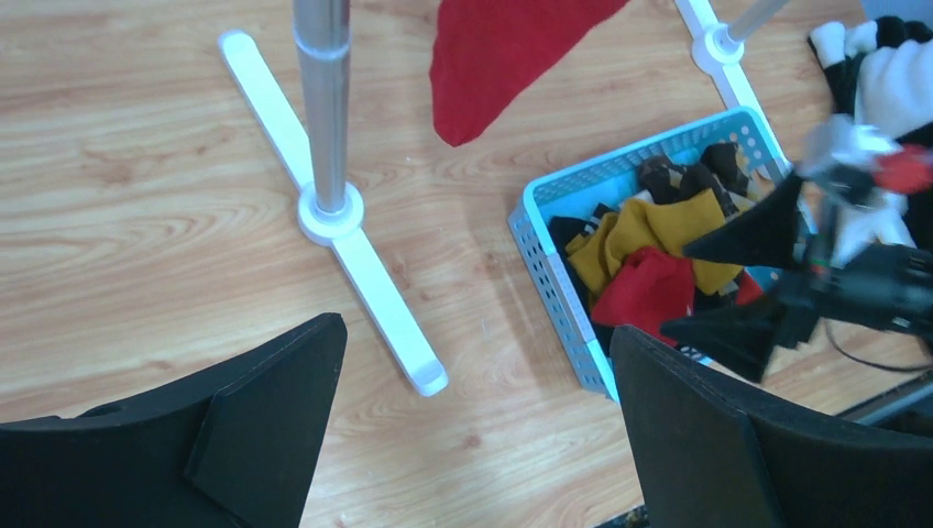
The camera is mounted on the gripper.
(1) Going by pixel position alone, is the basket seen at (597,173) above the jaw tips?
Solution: Yes.
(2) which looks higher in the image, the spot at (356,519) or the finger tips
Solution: In the image, the finger tips appear higher than the spot at (356,519).
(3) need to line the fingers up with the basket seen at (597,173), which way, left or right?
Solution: Relative to the gripper, the basket is on the right.
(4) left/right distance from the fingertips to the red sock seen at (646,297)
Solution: The sideways correction needed to align the end effector with the red sock seen at (646,297) is 15.5 cm right.
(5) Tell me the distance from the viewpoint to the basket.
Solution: The distance from the camera to the basket is 47.5 cm.
